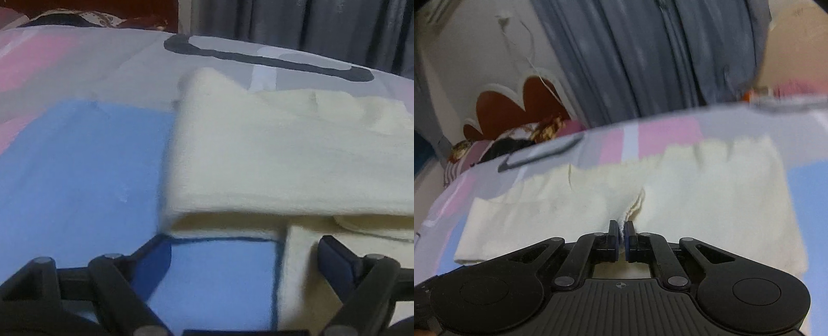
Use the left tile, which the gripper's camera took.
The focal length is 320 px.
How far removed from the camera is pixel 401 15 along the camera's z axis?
0.895m

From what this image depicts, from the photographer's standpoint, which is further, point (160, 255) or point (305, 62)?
point (305, 62)

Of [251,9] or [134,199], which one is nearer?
[134,199]

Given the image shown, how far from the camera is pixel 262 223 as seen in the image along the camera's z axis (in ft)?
0.498

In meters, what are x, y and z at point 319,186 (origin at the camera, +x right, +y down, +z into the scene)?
(0.055, 0.009, 0.152)

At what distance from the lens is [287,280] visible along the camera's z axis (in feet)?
0.430

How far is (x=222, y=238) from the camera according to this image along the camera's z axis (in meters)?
0.154

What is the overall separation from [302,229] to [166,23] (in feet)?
3.893

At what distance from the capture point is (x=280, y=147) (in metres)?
0.178

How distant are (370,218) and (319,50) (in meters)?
1.059

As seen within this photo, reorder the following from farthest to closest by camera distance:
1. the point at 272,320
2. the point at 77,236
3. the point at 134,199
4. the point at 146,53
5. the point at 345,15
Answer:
the point at 345,15, the point at 146,53, the point at 134,199, the point at 77,236, the point at 272,320

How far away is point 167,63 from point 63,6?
1.226m

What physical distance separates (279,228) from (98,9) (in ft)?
4.341

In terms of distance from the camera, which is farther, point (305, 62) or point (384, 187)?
point (305, 62)

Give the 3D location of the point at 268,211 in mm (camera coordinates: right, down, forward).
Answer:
(28, 20, 143)

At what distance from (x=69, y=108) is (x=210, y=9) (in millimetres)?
1000

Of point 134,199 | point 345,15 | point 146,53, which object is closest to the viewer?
point 134,199

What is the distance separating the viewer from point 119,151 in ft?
0.663

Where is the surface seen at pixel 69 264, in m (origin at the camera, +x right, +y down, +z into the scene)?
(-0.067, 0.045, 0.140)

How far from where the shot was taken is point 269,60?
324mm

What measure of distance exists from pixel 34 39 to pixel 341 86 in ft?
1.218

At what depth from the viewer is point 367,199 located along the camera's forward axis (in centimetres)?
14.4

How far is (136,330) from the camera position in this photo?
2.48 inches
